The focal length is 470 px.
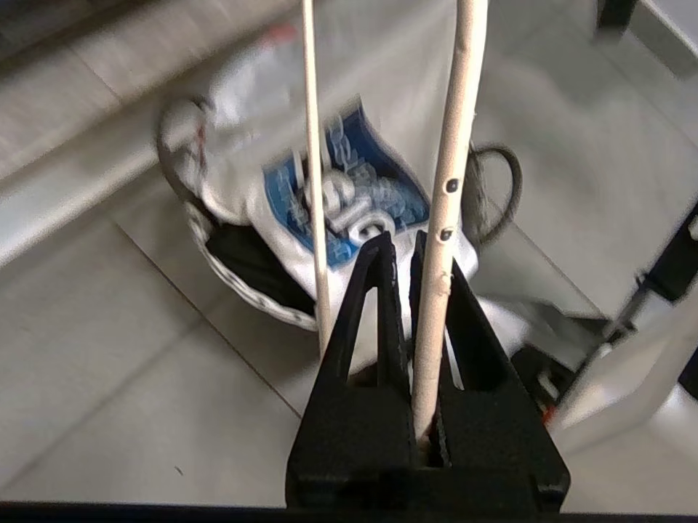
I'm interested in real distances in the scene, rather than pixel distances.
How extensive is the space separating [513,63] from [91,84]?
930mm

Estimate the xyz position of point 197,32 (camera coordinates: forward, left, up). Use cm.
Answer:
(66.1, 20.9, 31.7)

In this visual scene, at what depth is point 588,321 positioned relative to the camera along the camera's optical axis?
75.0 centimetres

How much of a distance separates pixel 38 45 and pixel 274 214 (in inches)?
14.25

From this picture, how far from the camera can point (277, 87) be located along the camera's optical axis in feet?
1.63

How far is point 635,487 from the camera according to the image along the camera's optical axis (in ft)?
0.91

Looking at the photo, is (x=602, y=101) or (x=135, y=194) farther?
(x=602, y=101)

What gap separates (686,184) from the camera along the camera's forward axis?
1204 mm

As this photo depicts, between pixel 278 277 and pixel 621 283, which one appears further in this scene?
pixel 621 283

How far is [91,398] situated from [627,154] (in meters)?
1.28

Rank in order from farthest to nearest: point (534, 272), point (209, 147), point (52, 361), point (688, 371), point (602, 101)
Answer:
point (602, 101) → point (534, 272) → point (52, 361) → point (209, 147) → point (688, 371)

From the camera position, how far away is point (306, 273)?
1.681ft

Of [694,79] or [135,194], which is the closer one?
[135,194]

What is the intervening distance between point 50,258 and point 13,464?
0.32m

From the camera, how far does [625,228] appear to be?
43.74 inches

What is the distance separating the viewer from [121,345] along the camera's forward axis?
782 millimetres

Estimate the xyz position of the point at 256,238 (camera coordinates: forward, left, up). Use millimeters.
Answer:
(543, 105, 26)

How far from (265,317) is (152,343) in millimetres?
190

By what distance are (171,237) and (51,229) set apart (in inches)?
7.08

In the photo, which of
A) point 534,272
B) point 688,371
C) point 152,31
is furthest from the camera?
point 534,272

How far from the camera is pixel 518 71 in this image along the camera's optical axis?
3.715 ft

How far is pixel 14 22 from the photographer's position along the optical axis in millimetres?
548

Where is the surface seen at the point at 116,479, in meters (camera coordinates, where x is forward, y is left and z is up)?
(0.735, 0.360, -0.338)
